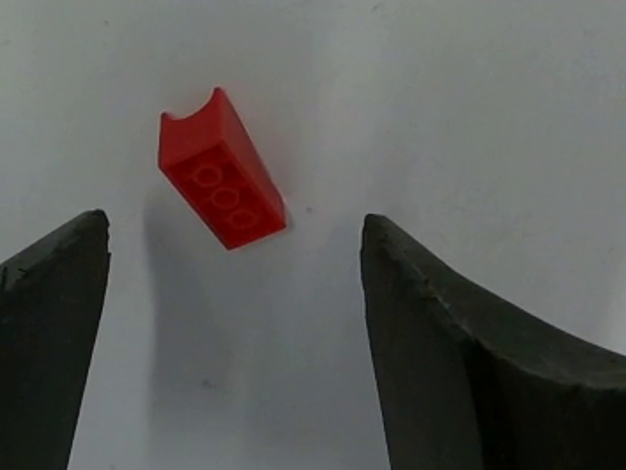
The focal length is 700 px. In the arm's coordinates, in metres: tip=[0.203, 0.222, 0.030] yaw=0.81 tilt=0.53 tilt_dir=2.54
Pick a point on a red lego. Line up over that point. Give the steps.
Red lego: at (209, 156)
Going straight down, the gripper lands at: (237, 211)
Gap right in the picture ~ -0.005 m
Gap up in the picture ~ 0.014 m
Picture right, in the arm's axes = (cos(yaw), sin(yaw)) = (cos(0.81), sin(0.81)) = (0.689, 0.724)
Picture up, in the arm's axes = (-sin(yaw), cos(yaw)) = (-0.724, 0.689)
Move = gap right * picture right + gap up * picture up = -0.005 * (0.689, 0.724) + 0.014 * (-0.724, 0.689) = (-0.014, 0.006) m
Goal = tip + move = (0.203, 0.222) + (-0.014, 0.006) = (0.189, 0.228) m
Length of the move = sqrt((-0.014)**2 + 0.006**2) = 0.015 m
Lined up to begin with (within 0.02 m)? 0.015 < 0.02, so yes
